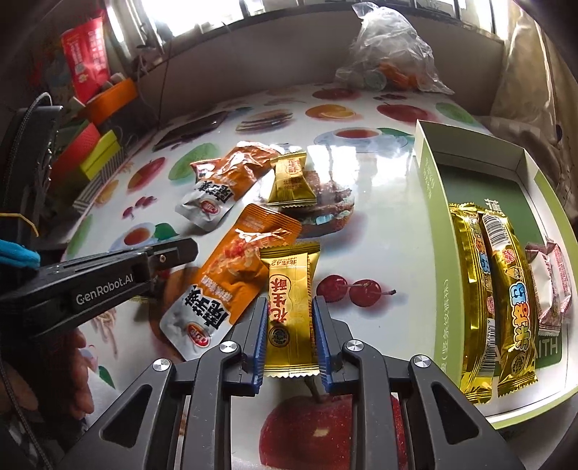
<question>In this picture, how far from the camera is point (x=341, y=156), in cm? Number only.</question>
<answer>21.2</answer>
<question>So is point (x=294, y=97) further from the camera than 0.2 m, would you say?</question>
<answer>Yes</answer>
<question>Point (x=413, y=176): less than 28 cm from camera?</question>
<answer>Yes</answer>
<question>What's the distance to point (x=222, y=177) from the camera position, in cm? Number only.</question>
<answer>20.8</answer>
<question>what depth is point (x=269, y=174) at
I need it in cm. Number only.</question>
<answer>21.7</answer>
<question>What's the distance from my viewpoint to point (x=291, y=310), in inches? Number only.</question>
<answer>4.3</answer>
